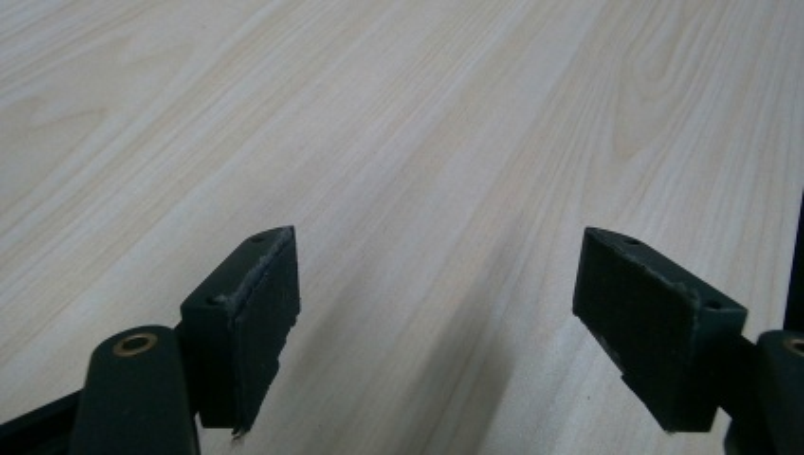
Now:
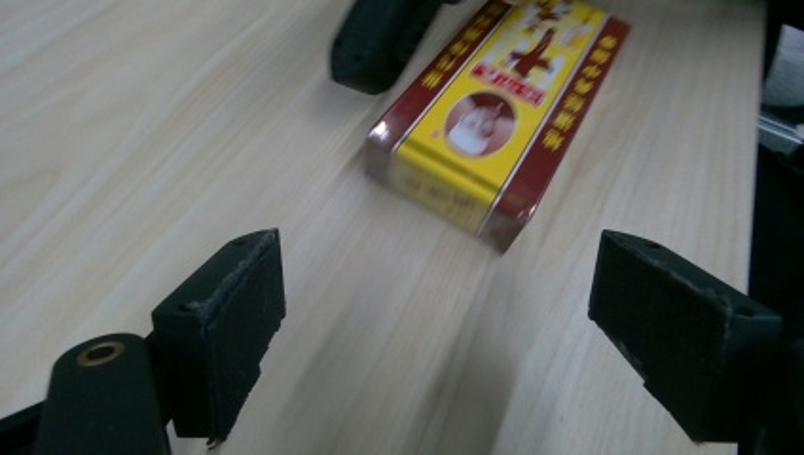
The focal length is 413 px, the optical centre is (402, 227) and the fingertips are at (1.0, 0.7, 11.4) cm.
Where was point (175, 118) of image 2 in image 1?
[220, 67]
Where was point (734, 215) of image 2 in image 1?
[782, 213]
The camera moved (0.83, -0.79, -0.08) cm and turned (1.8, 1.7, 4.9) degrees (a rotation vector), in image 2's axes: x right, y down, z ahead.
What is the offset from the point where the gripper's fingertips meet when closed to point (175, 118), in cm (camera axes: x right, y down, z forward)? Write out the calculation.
Same point in image 1: (220, 67)
Lens distortion: small
With the camera's turn undone = (220, 67) rotated by (-1.8, -1.7, -4.9) degrees = (195, 96)
Disparity in y = 96 - 118 = -22 px
Pixels from centre = 96 - 227 = -131 px
Depth = (focal length × move down - pixels from centre × move ahead) / disparity = (413 × (-0.79) - (-131) × (-0.08)) / (-22) = (-326.27 - 10.48) / (-22) = -336.75 / (-22) = 15.3 cm
Right of the camera = (x - centre x) × depth / focal length = (175 - 402) × 15.3 / 413 = -8.4 cm
Down from the camera = (y - centre y) × depth / focal length = (118 - 227) × 15.3 / 413 = -4.0 cm
Offset = (right, down, depth) - fingertips = (-8.4, -4.0, 15.3) - (1.0, 0.7, 11.4) = (-9.4, -4.7, 3.9) cm
Would the fingertips close on that exact spot? no
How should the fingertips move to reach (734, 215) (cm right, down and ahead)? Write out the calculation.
Same point in image 1: (782, 213)
Lens distortion: small
With the camera's turn undone = (782, 213) rotated by (-1.8, -1.7, -4.9) degrees = (757, 195)
Disparity in x = 757 - 734 = 23 px
Pixels from centre = 757 - 402 = 355 px
Depth = (focal length × move right - pixels from centre × move ahead) / disparity = (413 × 0.83 - 355 × (-0.08)) / 23 = (342.79 - (-28.4)) / 23 = 371.19 / 23 = 16.1 cm
Right of the camera ≈ 13.1 cm
Down from the camera ≈ -0.5 cm
Offset = (right, down, depth) - fingertips = (13.1, -0.5, 16.1) - (1.0, 0.7, 11.4) = (12.1, -1.2, 4.7) cm
Would the fingertips close on that exact spot? no
